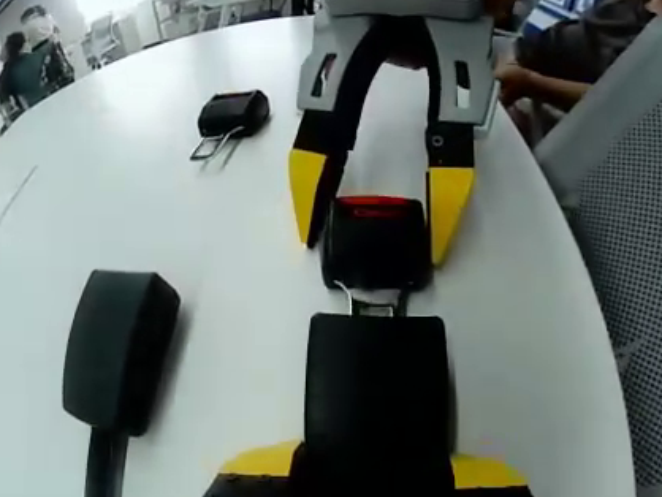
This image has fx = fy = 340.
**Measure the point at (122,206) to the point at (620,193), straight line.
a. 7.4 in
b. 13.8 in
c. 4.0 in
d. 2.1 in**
b

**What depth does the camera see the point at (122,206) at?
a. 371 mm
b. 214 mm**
b

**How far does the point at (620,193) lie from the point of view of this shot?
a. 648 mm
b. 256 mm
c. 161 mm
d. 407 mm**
c

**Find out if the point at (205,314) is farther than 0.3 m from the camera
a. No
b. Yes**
a

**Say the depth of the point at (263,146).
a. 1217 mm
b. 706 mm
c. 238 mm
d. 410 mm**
c

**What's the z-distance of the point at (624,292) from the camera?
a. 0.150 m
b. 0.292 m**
a

